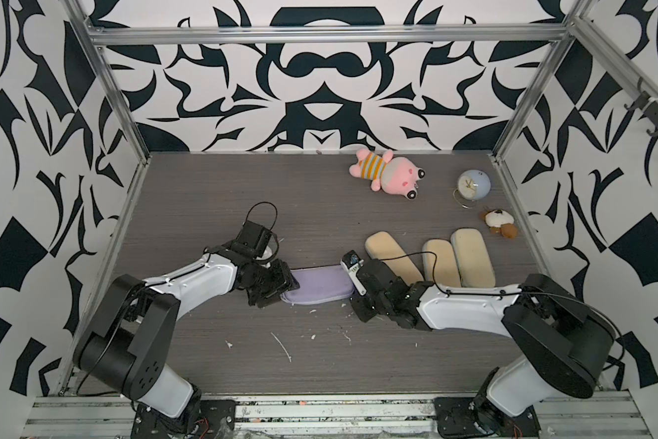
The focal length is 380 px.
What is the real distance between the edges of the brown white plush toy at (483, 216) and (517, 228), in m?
0.091
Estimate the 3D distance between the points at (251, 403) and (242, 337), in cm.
13.5
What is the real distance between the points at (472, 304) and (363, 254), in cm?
45.2
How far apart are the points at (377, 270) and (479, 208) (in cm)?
54.1
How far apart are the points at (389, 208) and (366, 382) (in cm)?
48.1
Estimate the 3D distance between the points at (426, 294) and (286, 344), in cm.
36.4
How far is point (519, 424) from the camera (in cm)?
74.5
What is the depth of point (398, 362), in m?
0.830
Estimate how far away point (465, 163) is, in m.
1.231
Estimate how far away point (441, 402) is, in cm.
76.6
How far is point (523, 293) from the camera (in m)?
0.510
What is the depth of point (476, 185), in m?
1.045
